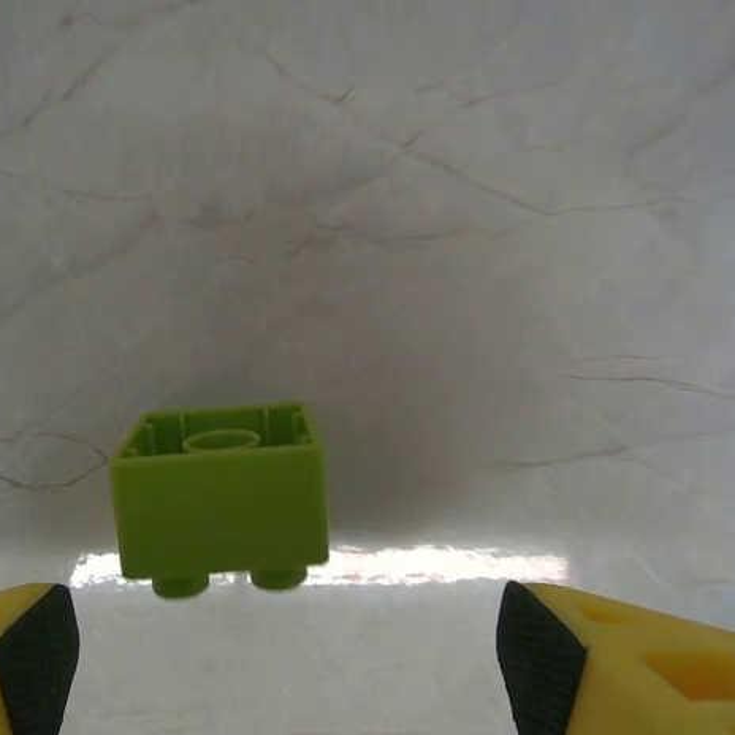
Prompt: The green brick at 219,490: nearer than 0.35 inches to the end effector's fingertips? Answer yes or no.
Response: no

